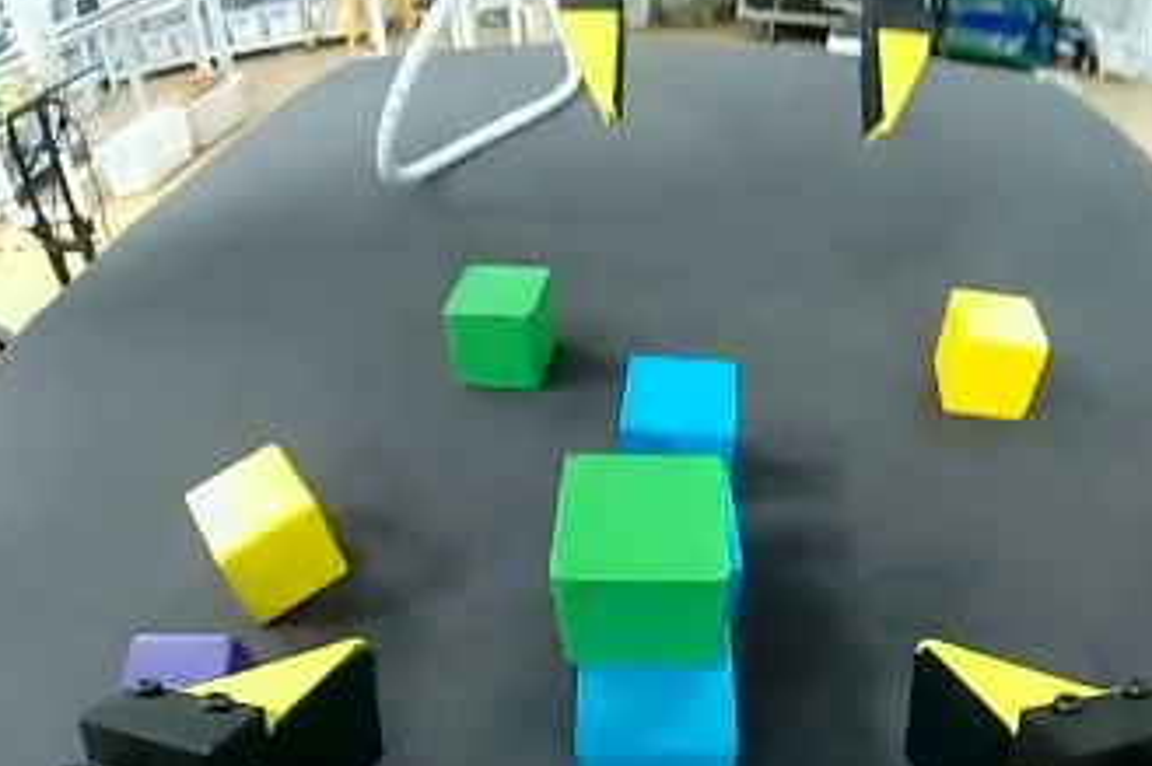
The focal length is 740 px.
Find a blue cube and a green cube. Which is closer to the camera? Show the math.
Blue cube: pixel (684, 400), depth: about 19.7 cm
Green cube: pixel (642, 557), depth: about 12.2 cm
Compare the depths: 12.2 < 19.7
Answer: green cube
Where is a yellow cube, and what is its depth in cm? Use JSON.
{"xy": [264, 526], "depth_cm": 16.0}
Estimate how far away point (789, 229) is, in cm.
33.2
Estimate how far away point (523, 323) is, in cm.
22.9
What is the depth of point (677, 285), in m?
0.29
